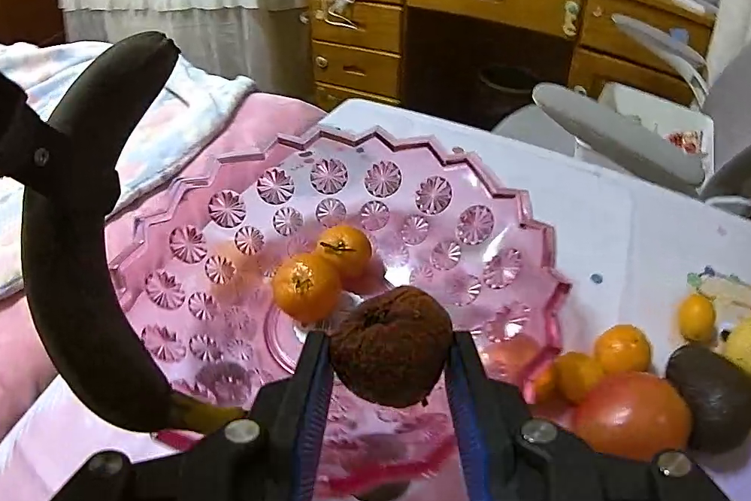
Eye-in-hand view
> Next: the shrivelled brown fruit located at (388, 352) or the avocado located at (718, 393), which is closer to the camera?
The shrivelled brown fruit
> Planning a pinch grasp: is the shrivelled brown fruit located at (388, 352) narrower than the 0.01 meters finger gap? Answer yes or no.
No
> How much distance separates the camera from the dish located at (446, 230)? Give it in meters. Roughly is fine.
0.33 meters
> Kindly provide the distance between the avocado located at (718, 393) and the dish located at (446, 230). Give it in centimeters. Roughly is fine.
22 centimeters
